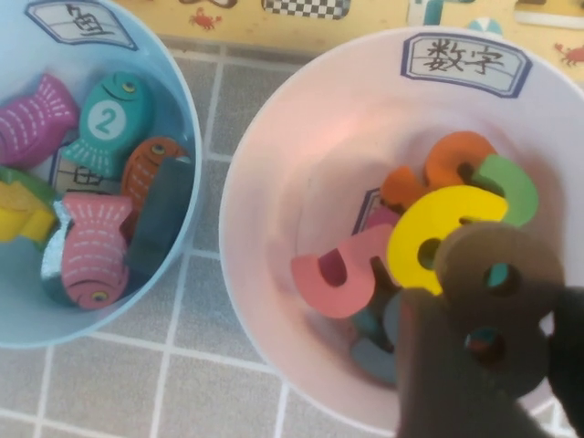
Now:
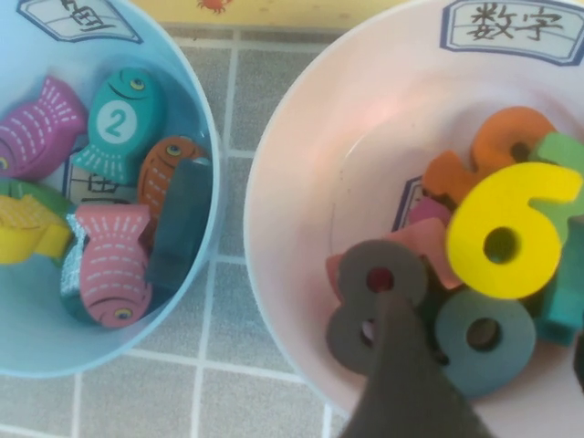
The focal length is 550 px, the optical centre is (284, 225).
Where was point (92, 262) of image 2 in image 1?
[75, 245]
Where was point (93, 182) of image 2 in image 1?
[79, 175]
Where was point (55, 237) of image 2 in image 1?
[40, 222]
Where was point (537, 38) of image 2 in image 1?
[482, 72]
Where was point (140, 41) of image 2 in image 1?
[136, 49]
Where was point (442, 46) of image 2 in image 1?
[402, 73]
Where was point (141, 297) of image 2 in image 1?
[118, 281]
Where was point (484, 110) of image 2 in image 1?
[438, 134]
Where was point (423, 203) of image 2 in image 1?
[379, 211]
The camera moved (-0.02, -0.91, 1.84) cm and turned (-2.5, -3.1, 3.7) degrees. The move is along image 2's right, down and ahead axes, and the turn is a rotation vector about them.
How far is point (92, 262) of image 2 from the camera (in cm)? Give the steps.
Same point in image 1: (75, 245)
Lens distortion: small
With the camera's turn undone = (75, 245) rotated by (2.5, 3.1, -3.7) degrees = (110, 233)
Shift in y = 233 - 262 = -29 px
Pixels from centre = 233 - 225 = 8 px
Depth = (focal length × move down - pixels from centre × move ahead) / shift = (550 × (-0.91) - 8 × 1.84) / (-29) = (-500.5 - 14.72) / (-29) = -515.22 / (-29) = 17.8 cm
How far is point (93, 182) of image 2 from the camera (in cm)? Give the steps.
Same point in image 1: (79, 175)
Lens distortion: small
With the camera's turn undone = (79, 175) rotated by (2.5, 3.1, -3.7) degrees = (108, 164)
Shift in y = 164 - 182 = -18 px
Pixels from centre = 164 - 225 = -61 px
Depth = (focal length × move down - pixels from centre × move ahead) / shift = (550 × (-0.91) - (-61) × 1.84) / (-18) = (-500.5 - (-112.24)) / (-18) = -388.26 / (-18) = 21.6 cm
